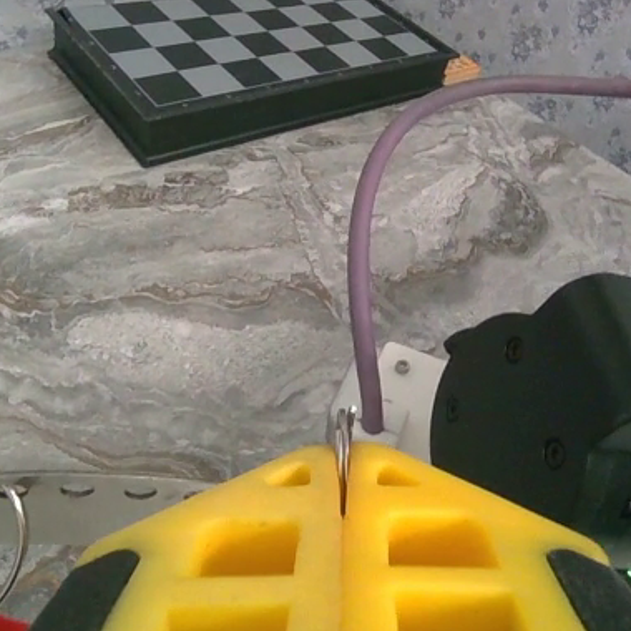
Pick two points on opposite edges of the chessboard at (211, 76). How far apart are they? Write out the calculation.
True size ≈ 36.6 cm
Edge pixels: (78, 88), (457, 55)
Apparent size = sqrt((457 - 78)^2 + (88 - 55)^2) = 380 px
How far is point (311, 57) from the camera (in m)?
0.599
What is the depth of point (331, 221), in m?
0.499
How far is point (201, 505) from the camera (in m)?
0.073
